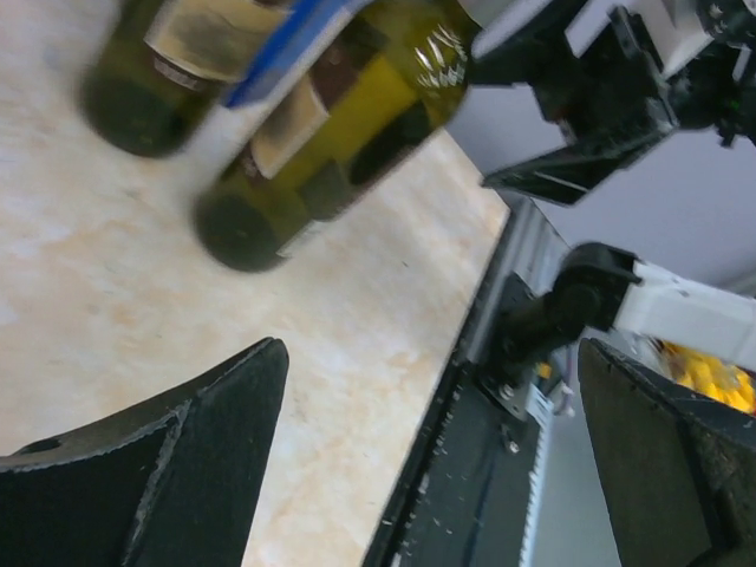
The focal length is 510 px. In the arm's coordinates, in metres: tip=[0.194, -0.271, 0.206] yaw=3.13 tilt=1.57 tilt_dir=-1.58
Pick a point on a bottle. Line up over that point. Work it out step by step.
Bottle: pixel (375, 97)
Spot straight below the gripper: (181, 504)
Gap right in the image ≈ -0.018 m, after correcting for the viewing angle (in raw pixels, the point is right of the landing spot)
Gap up in the image ≈ 0.149 m
Image right, in the arm's axes = (cos(yaw), sin(yaw)) = (cos(3.13), sin(3.13)) = (-1.000, 0.012)
Image up, in the arm's axes = (-sin(yaw), cos(yaw)) = (-0.012, -1.000)
Move = gap right × image right + gap up × image up = -0.018 × (-1.000, 0.012) + 0.149 × (-0.012, -1.000) = (0.016, -0.149) m
Target = tip + move = (0.194, -0.271) + (0.016, -0.149) = (0.210, -0.420) m
Distance to move = √(0.016² + (-0.149)²) = 0.150 m
Already lined up (within 0.02 m)? 0.150 ≥ 0.02, so no
